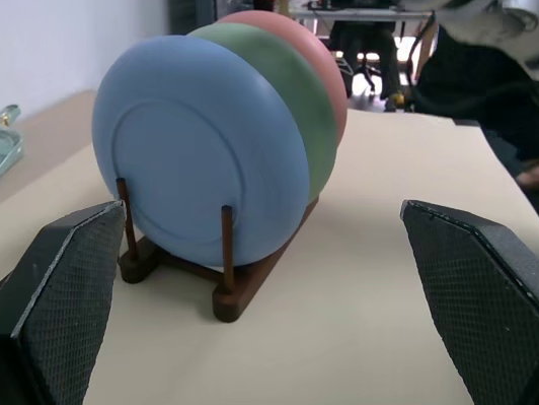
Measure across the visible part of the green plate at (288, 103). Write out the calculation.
True span ≈ 14.3 cm
Edge pixels: (230, 23), (333, 165)
Span in pixels = √((333 - 230)² + (165 - 23)²) = 175 px
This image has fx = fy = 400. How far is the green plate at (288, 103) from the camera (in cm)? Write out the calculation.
Distance = focal length · true span / span in pixels = 400 · 14.3 / 175 = 32.7 cm
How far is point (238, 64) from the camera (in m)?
0.254
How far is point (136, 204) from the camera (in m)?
0.327
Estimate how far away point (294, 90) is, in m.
0.302
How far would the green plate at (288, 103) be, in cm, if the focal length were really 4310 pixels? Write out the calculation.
Distance = focal length · true span / span in pixels = 4310 · 14.3 / 175 = 352.2 cm
